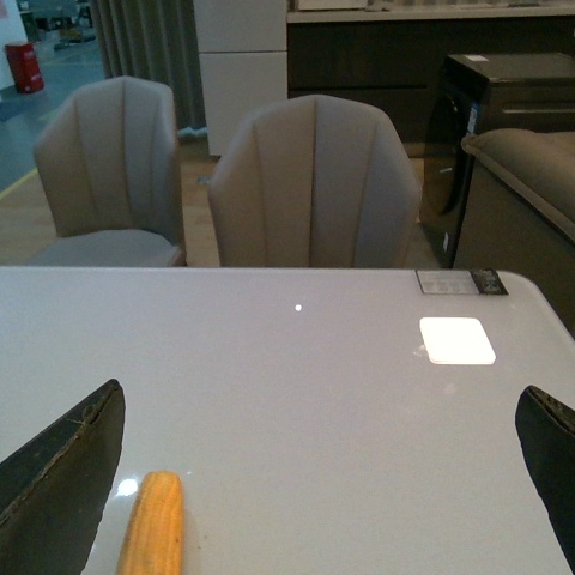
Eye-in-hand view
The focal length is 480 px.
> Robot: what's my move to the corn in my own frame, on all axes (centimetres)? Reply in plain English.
10.6 centimeters left, 28.0 centimeters down and 13.6 centimeters forward, relative to the hand.
